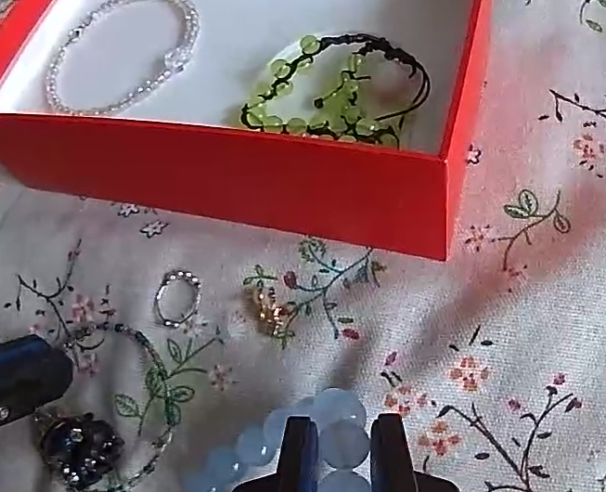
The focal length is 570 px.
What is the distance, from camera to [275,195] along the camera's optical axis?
0.543ft

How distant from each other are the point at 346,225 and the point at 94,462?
0.11 meters

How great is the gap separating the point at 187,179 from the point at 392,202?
0.211 ft

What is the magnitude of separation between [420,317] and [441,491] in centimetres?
7.9

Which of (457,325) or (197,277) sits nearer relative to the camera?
(457,325)

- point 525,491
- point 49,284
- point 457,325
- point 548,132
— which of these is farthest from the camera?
point 49,284

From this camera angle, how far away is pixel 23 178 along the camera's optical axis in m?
0.22

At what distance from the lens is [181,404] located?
0.17 metres

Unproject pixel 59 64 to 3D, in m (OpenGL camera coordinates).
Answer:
(-0.096, 0.072, -0.202)

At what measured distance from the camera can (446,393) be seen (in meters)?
0.15

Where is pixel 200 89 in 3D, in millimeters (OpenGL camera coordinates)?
(-34, 51, -181)

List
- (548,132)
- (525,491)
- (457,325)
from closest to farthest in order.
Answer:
(525,491) → (457,325) → (548,132)

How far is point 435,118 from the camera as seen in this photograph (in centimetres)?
15.0

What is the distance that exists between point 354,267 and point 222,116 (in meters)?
0.06

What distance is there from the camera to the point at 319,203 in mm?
163

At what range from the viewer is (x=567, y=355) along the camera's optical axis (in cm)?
14.8

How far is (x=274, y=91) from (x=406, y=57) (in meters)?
0.04

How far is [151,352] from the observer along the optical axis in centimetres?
18.4

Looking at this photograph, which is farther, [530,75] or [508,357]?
[530,75]

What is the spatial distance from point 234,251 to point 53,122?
0.240 ft

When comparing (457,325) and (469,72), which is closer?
(469,72)

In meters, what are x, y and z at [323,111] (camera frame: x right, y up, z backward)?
(0.006, 0.040, -0.166)

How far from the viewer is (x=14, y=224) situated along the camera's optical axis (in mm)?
221
